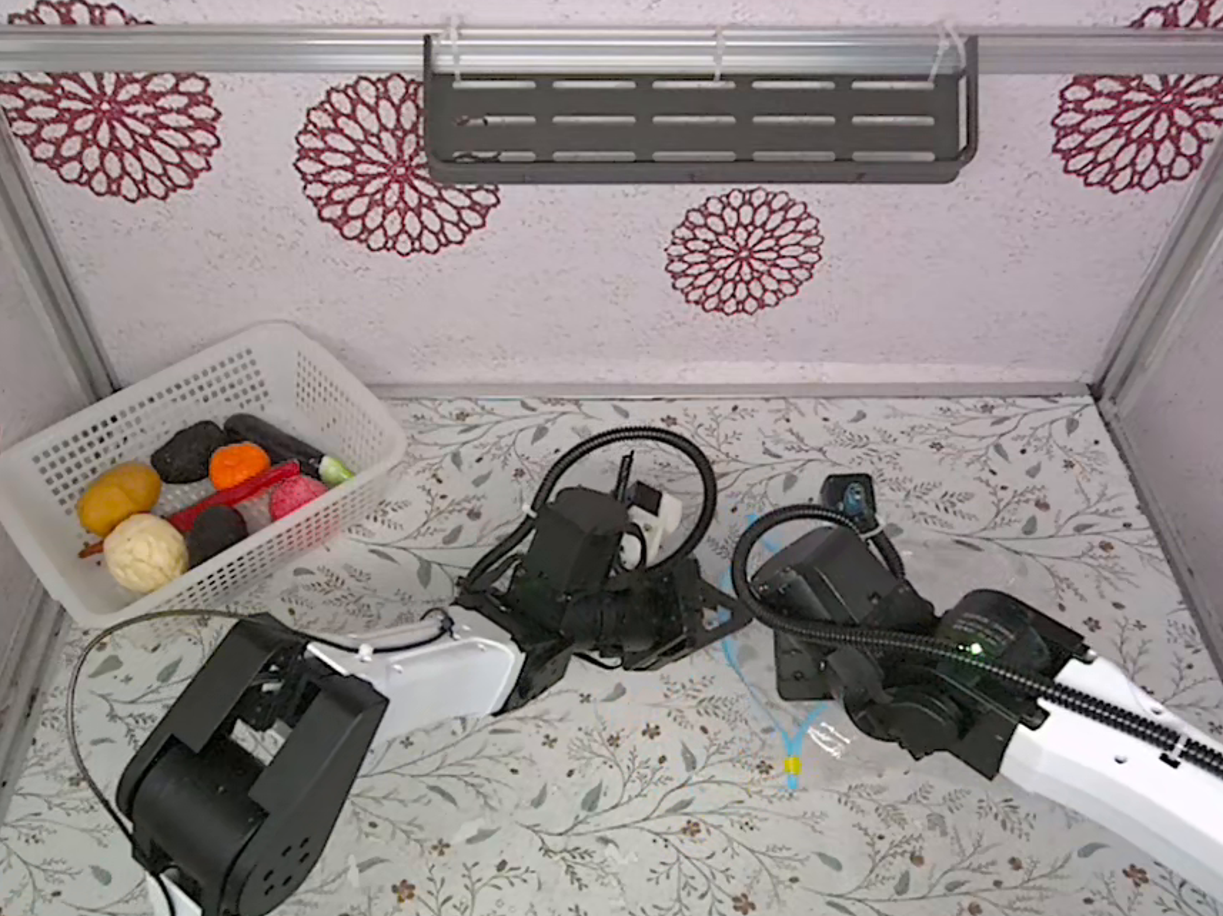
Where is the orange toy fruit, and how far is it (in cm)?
(240, 464), 110.5 cm
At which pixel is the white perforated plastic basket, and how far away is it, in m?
(36, 477), 1.060 m
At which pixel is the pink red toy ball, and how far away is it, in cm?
(293, 495), 105.4 cm
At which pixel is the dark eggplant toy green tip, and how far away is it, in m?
(284, 447), 1.143 m
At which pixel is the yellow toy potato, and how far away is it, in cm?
(122, 488), 107.4 cm
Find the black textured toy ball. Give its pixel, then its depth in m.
(183, 458), 1.106 m
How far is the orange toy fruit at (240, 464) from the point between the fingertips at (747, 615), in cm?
55.1
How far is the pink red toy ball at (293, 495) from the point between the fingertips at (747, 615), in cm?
46.4
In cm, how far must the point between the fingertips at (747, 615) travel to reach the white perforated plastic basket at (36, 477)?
71.1
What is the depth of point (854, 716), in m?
0.593
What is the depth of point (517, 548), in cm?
76.8
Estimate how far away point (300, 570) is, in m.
1.077
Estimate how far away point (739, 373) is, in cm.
127.0
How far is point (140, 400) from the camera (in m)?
1.107
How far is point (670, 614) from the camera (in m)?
0.816
